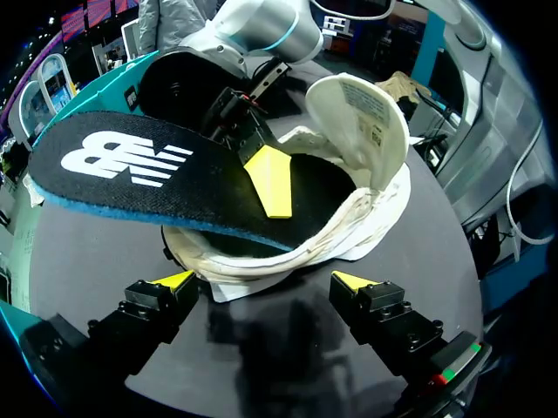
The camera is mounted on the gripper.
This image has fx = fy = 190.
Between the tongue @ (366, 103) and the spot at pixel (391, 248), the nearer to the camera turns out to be the tongue @ (366, 103).
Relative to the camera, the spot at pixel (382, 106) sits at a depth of eight centimetres.
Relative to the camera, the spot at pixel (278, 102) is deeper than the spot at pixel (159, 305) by thirty centimetres.
